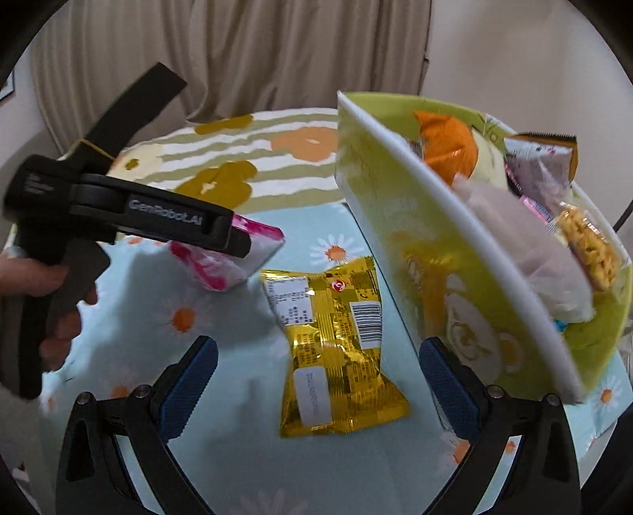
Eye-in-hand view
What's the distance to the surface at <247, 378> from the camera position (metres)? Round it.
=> Around 0.16 m
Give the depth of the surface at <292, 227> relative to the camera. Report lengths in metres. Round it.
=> Around 0.26 m
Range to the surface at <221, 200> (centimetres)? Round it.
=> Around 57 cm
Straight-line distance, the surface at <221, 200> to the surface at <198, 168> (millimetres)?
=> Around 235 mm
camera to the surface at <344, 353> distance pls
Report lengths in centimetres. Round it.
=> Around 14 cm
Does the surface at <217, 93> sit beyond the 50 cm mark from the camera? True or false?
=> True
